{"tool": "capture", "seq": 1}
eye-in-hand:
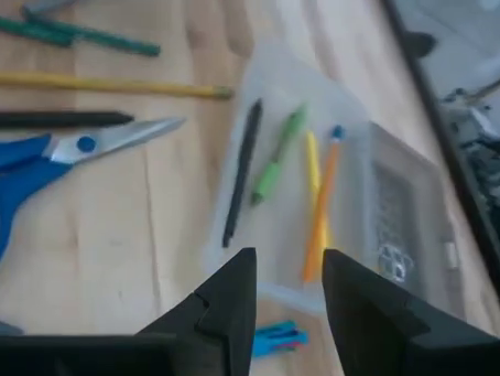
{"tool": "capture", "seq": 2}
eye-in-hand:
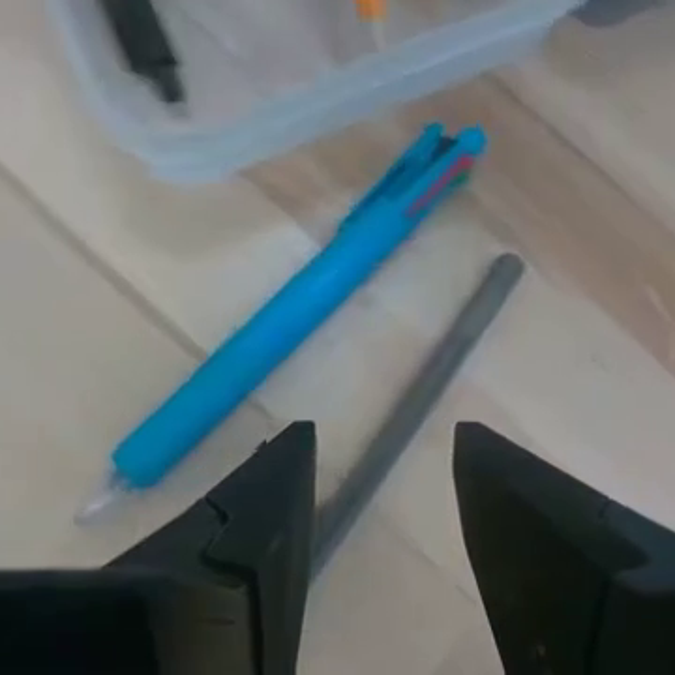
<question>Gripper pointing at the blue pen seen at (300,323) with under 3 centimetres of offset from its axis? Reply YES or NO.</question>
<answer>YES.</answer>
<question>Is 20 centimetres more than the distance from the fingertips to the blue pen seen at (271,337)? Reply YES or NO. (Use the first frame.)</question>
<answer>YES.</answer>
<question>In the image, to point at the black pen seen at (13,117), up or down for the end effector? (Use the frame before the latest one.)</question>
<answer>Up.</answer>
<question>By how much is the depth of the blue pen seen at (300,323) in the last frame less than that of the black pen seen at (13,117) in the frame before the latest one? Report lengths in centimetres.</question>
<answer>3.8 centimetres.</answer>
